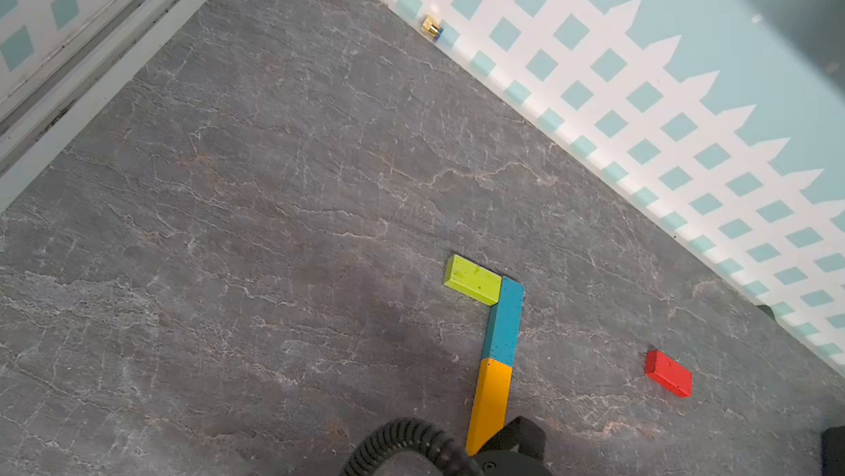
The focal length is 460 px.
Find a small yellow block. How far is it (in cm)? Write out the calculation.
Pixel: (472, 280)
Endpoints: (446, 267), (499, 293)
Size in the image = sqrt((499 - 446)**2 + (293 - 267)**2) = 59 px
Actual size ~ 6.4 cm
Distance from the camera = focal length * actual size / size in the image = 460 * 6.4 / 59 = 49.9 cm
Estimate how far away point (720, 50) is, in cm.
49.1
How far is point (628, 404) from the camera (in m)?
0.531
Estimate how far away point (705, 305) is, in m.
0.637
